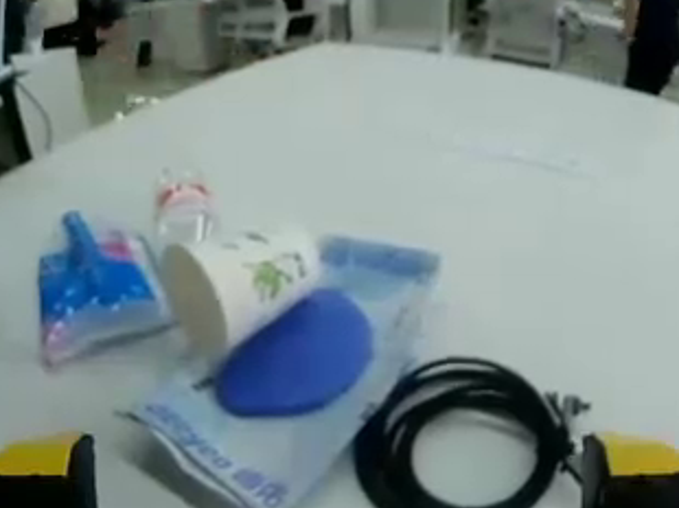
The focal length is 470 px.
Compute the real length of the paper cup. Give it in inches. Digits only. 3.5
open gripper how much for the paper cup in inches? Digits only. 2.3
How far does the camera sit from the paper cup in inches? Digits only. 9.3
